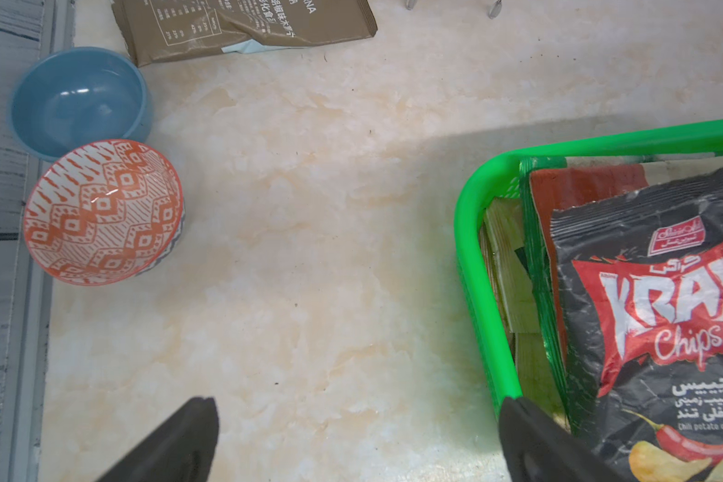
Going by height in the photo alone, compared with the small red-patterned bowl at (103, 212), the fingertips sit lower.
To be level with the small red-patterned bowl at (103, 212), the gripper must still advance 19.0 cm.
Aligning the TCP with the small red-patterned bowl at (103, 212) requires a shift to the left.
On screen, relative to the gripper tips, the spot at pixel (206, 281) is higher.
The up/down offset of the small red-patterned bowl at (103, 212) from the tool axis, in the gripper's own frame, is 2.3 cm down.
